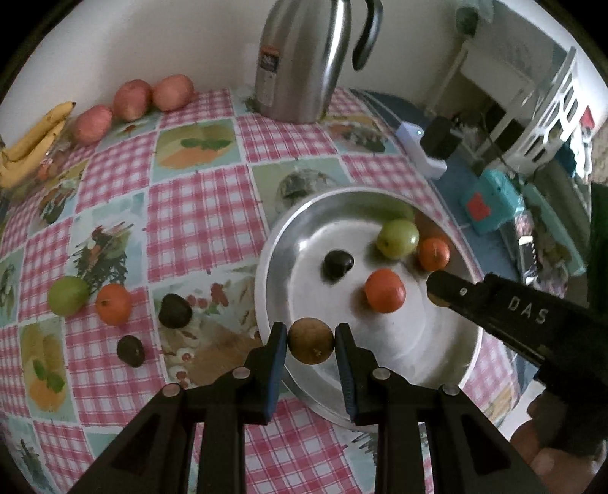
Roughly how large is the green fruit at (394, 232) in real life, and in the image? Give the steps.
Actual span ≈ 3.8 cm
Edge pixels: (388, 221), (406, 255)
Apparent span = √((406 - 388)² + (255 - 221)²) = 38 px
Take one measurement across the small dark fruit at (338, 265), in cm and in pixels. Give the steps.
Actual span ≈ 2.5 cm
Edge pixels: (326, 254), (346, 273)
Apparent span = √((346 - 326)² + (273 - 254)²) = 28 px
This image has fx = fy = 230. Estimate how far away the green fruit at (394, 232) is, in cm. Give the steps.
Distance from the camera = focal length · actual span / apparent span = 230 · 3.8 / 38 = 23.0 cm
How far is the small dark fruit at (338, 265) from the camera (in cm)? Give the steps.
Distance from the camera = focal length · actual span / apparent span = 230 · 2.5 / 28 = 20.5 cm
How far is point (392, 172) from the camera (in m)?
0.307
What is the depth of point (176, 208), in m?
0.218
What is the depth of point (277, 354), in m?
0.094
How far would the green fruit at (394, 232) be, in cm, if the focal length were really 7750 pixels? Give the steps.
Distance from the camera = focal length · actual span / apparent span = 7750 · 3.8 / 38 = 775.0 cm
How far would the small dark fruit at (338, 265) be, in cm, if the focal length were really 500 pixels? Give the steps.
Distance from the camera = focal length · actual span / apparent span = 500 · 2.5 / 28 = 44.6 cm
